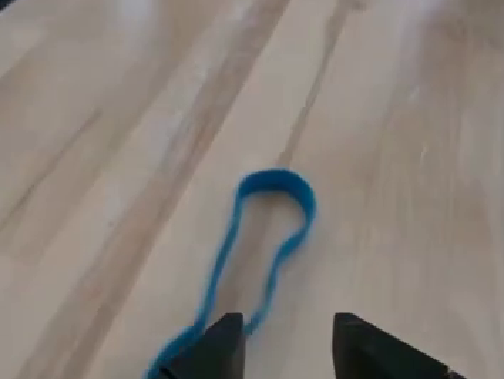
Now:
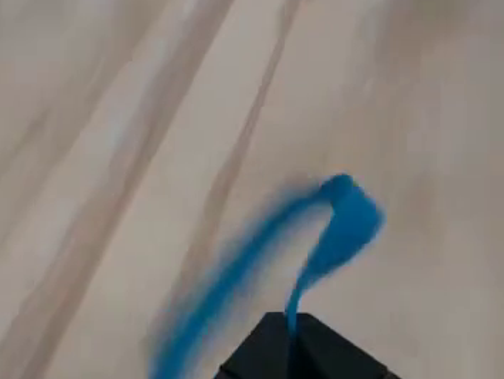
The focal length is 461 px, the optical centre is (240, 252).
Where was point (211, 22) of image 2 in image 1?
[261, 29]
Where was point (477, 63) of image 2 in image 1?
out of view
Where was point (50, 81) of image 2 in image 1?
[106, 79]
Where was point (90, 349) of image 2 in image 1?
[141, 335]
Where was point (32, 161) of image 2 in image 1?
[87, 152]
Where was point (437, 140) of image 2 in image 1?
[490, 147]
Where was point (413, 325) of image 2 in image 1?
[471, 328]
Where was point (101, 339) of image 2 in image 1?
[153, 325]
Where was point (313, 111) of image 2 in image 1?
[364, 115]
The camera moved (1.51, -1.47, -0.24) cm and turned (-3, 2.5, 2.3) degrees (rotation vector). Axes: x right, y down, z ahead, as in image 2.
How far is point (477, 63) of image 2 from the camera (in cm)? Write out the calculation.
Match in image 1: out of view, so can't triangulate
Estimated depth ≈ 32.8 cm
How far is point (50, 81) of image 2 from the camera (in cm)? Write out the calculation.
Match in image 1: (106, 79)
Lens distortion: small
Corrected for the turn = (106, 79) rotated by (3, -2.5, -2.3) degrees = (73, 54)
Parallax in y = 54 − 81 = -27 px
Pixels from centre = 54 − 252 = -198 px
Depth = (focal length × move down − pixels from centre × move ahead) ÷ parallax = (461 × (-1.47) − (-198) × (-0.24)) ÷ (-27) = (-677.67 − 47.52) ÷ (-27) = -725.19 ÷ (-27) = 26.9 cm
